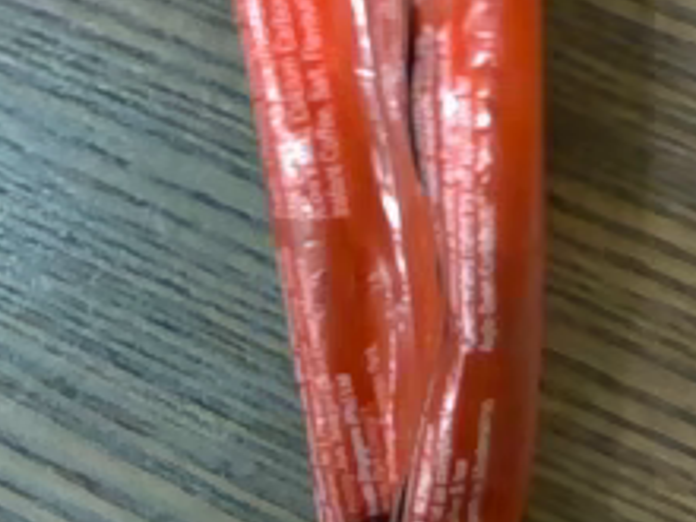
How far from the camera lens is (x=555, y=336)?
0.298 feet

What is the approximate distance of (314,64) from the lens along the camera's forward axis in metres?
0.08

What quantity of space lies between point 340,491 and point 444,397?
0.66 inches

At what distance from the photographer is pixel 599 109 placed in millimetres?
83

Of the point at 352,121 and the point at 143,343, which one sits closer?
the point at 352,121

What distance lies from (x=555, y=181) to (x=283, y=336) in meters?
0.03

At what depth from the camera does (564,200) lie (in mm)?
87

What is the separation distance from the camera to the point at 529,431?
0.09m

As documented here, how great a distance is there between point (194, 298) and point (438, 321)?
3.0cm

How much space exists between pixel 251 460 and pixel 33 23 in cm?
4.7

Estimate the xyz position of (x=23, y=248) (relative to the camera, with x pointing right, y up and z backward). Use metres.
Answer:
(-0.032, 0.001, -0.107)

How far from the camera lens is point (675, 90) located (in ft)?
0.27

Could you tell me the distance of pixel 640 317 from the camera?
0.09 meters

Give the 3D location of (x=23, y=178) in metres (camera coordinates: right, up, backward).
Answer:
(-0.032, 0.008, -0.104)

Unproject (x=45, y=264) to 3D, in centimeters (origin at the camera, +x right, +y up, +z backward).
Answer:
(-3.0, 0.0, -10.6)

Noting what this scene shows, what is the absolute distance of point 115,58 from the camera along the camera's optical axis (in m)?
0.10

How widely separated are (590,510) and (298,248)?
37 millimetres

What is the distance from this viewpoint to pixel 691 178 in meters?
0.08

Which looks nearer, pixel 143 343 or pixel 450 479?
pixel 450 479

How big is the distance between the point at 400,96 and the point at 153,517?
5.6 centimetres
